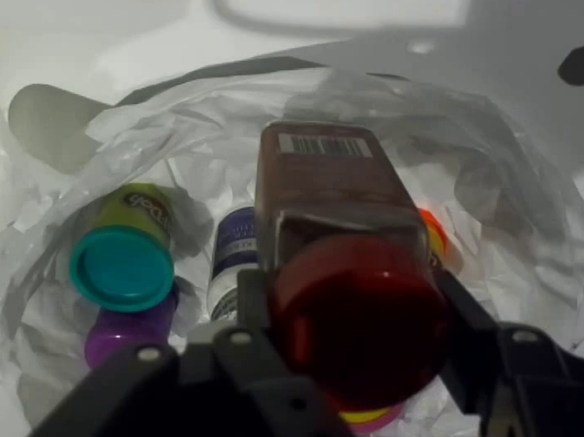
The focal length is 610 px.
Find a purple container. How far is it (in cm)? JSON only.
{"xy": [136, 329], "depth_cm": 32.0}
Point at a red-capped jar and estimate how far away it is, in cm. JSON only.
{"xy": [342, 234], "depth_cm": 16.1}
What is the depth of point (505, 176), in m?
0.25
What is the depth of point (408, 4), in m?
0.27
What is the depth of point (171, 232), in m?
0.32
